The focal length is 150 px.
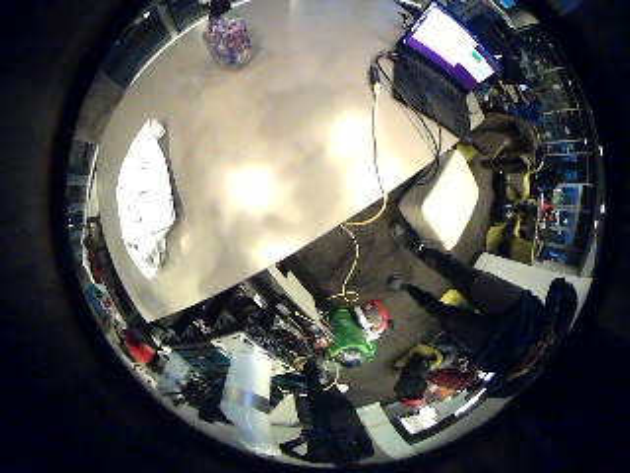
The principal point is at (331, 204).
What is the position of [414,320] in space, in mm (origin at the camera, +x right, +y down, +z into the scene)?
(930, 1431, 1284)

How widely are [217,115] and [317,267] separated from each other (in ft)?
3.390

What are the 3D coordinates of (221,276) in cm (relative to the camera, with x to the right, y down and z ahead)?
(-25.3, 17.3, 25.1)

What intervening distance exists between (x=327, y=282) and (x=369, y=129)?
1082mm

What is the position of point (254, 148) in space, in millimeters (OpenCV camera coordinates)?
(-161, -100, 265)

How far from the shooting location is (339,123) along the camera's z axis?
0.302 metres

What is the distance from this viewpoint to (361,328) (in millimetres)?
935

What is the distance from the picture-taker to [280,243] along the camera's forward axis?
0.282 metres

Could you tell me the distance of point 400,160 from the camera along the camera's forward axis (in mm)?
338

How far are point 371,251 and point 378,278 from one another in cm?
28.8

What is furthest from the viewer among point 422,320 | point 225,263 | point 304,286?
point 422,320

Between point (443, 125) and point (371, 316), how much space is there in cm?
138.5

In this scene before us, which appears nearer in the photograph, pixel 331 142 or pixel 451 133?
pixel 331 142

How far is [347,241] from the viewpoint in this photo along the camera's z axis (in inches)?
41.55

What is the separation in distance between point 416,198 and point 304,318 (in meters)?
0.969

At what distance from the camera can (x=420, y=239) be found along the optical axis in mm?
1072

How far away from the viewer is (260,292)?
584 millimetres

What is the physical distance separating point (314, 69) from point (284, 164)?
24.7 centimetres

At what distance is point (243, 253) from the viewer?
0.867 feet

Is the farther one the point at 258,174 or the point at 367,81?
the point at 367,81

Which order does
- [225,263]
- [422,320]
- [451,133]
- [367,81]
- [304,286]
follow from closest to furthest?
[225,263] < [367,81] < [451,133] < [304,286] < [422,320]

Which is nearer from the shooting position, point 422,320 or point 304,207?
point 304,207

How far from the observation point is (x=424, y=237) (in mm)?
1037
